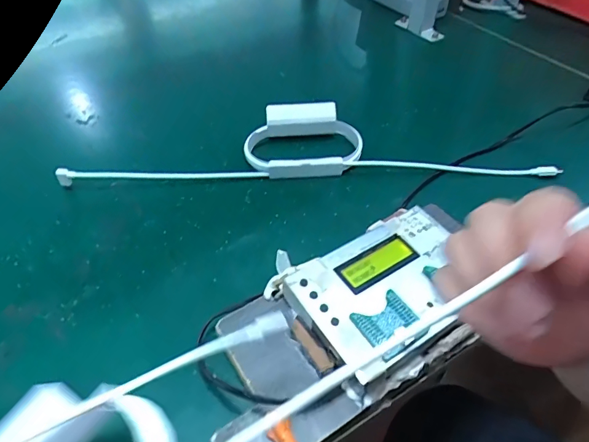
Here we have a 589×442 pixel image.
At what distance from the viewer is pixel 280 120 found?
50.1cm

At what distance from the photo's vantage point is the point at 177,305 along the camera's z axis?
367 millimetres

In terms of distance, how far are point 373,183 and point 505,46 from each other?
38.7 cm

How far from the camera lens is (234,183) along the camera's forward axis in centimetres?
47.0

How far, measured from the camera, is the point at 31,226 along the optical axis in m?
0.43

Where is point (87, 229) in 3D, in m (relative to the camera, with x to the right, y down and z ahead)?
(-0.205, 0.009, 0.424)

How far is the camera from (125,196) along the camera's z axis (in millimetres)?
455

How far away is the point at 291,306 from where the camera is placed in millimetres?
339

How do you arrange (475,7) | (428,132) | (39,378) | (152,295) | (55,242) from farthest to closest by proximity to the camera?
(428,132) → (475,7) → (55,242) → (152,295) → (39,378)

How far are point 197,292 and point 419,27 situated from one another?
0.54m

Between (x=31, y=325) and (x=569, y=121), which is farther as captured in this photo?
(x=569, y=121)

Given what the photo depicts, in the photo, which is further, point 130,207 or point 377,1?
point 377,1

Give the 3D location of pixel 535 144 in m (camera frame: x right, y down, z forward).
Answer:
(0.315, -0.099, 0.561)

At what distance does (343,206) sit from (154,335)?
220 mm

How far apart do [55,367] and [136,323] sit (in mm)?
66

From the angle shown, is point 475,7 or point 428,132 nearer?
point 475,7

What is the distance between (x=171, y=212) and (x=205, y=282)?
9.8 cm

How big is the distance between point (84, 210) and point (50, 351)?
15.4 centimetres

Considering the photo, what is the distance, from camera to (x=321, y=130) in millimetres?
507

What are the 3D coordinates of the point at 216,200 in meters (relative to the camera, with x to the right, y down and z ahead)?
(-0.082, -0.021, 0.450)

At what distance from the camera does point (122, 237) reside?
41.8 cm

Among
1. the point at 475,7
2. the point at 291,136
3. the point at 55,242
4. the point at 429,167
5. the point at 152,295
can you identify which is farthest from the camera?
the point at 475,7

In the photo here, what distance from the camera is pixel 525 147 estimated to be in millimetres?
562
